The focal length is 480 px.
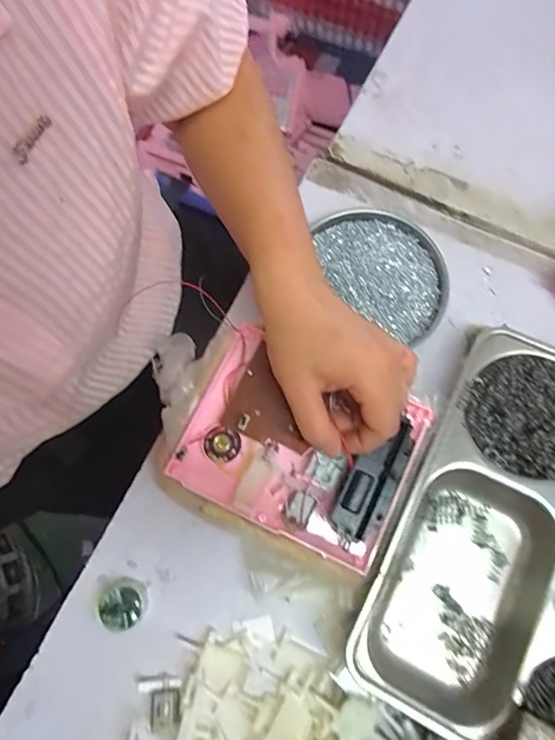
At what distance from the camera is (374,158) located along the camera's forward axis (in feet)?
1.512

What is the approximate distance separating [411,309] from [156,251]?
0.766ft

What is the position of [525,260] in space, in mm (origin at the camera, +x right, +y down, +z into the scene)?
(226, -100, 440)

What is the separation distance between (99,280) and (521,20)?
516 mm

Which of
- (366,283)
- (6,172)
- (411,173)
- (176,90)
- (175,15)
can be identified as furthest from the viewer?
(411,173)

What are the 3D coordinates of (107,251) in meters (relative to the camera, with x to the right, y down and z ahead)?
(-0.109, -0.076, 0.309)

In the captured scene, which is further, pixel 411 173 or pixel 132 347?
pixel 411 173

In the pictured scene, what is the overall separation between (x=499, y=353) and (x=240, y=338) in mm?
205

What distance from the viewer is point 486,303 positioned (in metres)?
0.432

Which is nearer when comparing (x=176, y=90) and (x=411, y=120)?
(x=176, y=90)

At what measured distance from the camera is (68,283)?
29.4 cm

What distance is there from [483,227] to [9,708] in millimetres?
551

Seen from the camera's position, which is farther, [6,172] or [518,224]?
[518,224]

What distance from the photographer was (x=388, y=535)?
0.351 metres

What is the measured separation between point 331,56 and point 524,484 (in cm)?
137.5

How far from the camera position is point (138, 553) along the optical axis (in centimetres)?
38.3

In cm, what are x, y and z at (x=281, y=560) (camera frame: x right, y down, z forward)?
(0.3, 14.4, 36.6)

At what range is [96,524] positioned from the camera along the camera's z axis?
3.468ft

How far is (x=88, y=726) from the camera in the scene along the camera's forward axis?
0.357 m

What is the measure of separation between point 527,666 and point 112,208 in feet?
1.299

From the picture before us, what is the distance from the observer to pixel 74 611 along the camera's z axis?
14.62 inches

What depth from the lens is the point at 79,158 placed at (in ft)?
0.898

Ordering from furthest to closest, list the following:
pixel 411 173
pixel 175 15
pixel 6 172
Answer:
1. pixel 411 173
2. pixel 175 15
3. pixel 6 172
